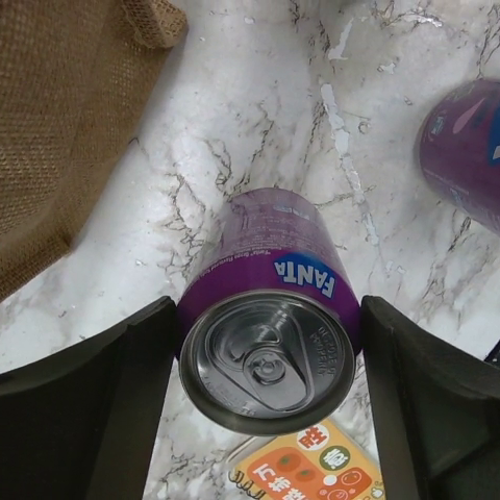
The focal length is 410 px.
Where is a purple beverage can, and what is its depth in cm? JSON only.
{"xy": [268, 309], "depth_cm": 11.8}
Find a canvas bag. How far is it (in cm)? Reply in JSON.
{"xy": [54, 77], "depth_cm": 11.2}
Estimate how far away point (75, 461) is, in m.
0.059
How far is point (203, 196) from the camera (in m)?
0.220
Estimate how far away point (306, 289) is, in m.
0.119
